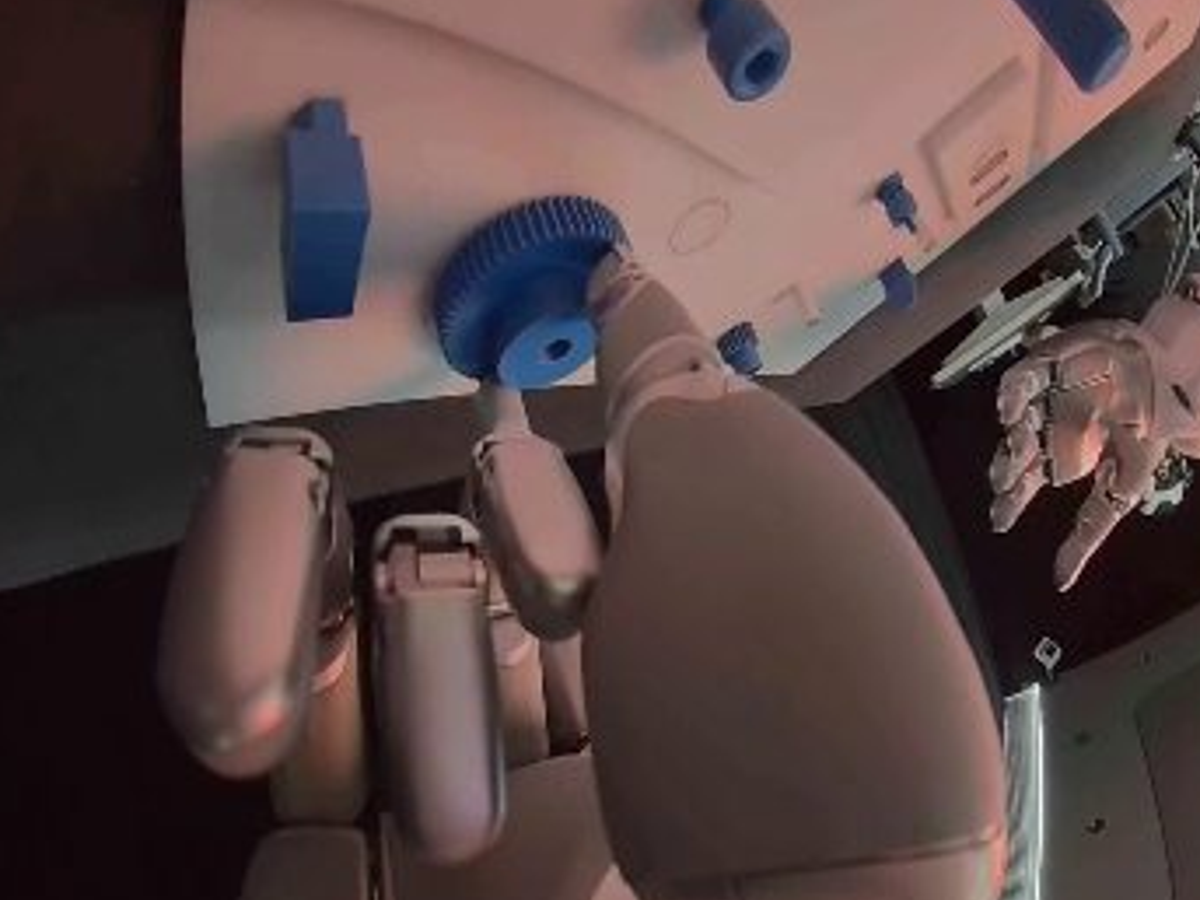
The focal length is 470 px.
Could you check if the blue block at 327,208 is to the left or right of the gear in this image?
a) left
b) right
a

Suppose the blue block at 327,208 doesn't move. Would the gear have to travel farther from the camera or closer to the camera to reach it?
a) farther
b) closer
b

